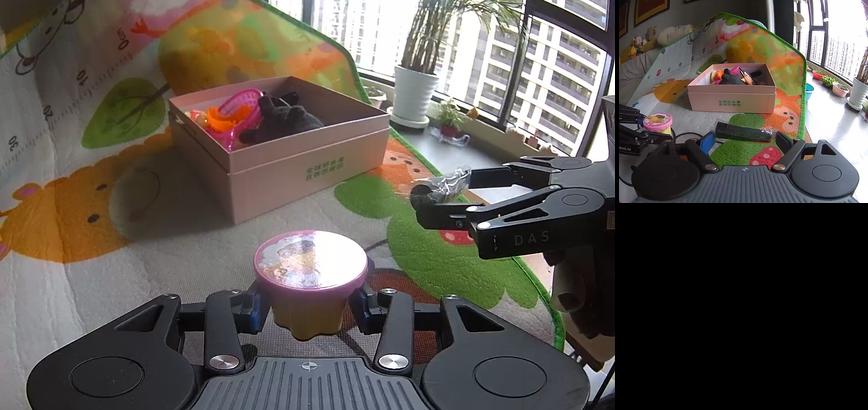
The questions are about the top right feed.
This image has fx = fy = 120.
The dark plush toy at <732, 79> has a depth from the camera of 25.8 centimetres.
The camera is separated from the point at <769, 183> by 4.4 centimetres.
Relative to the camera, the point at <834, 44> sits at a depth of 173.7 centimetres.
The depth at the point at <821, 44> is 215.2 centimetres.
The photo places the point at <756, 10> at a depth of 73.1 centimetres.
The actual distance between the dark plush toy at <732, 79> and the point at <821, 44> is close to 307.1 centimetres.
